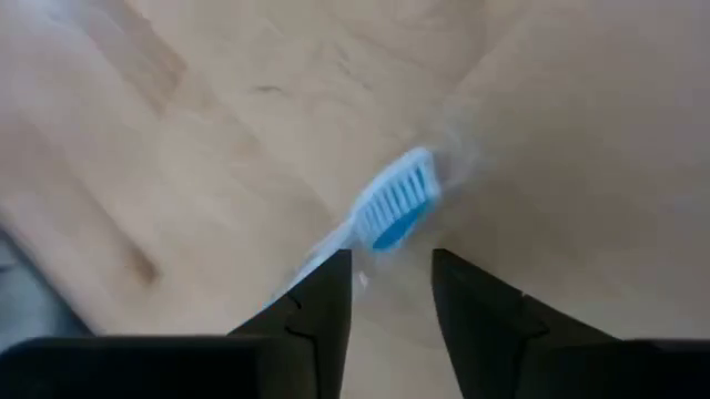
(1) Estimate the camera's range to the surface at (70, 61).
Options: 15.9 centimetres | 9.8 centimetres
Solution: 15.9 centimetres
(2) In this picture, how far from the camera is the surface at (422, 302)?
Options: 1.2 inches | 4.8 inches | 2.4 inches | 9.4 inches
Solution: 4.8 inches
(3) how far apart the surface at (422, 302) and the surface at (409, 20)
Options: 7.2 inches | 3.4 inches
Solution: 3.4 inches
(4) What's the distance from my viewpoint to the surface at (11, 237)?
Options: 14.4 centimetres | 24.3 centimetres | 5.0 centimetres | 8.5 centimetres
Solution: 24.3 centimetres
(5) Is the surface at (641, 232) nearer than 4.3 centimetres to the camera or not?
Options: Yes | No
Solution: No
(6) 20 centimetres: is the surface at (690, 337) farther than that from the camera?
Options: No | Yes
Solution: No
